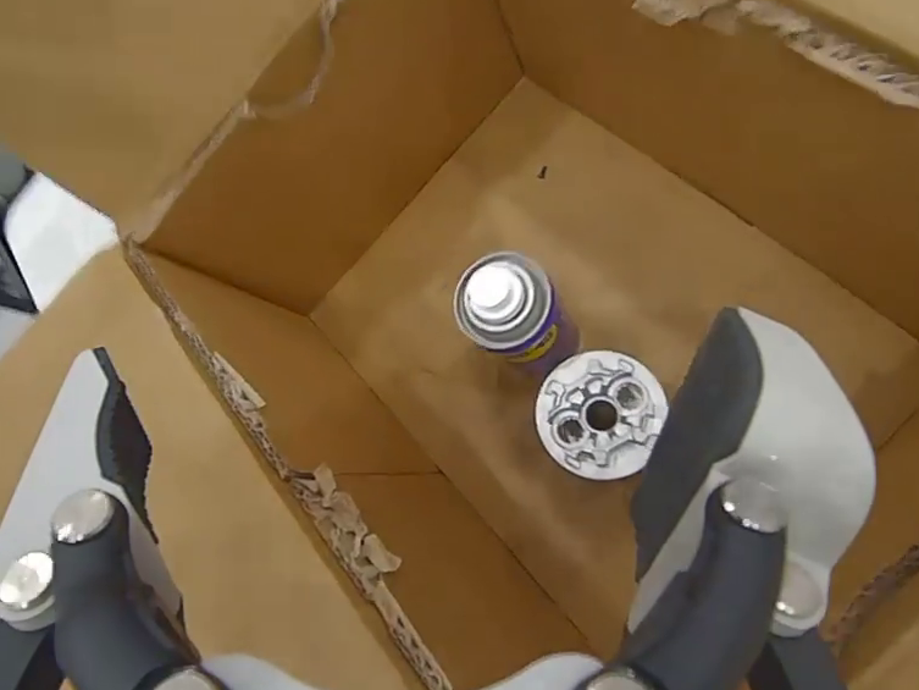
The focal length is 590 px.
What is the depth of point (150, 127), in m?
0.279
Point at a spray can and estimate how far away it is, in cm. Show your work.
Pixel: (503, 304)
Edges: (474, 344), (552, 287)
Size in the image = √((552 - 474)² + (344 - 287)²) = 97 px
Physical size ≈ 4.5 cm
Depth = focal length · physical size / size in the image = 590 · 4.5 / 97 = 27.4 cm
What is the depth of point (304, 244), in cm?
36.5
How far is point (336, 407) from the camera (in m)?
0.312
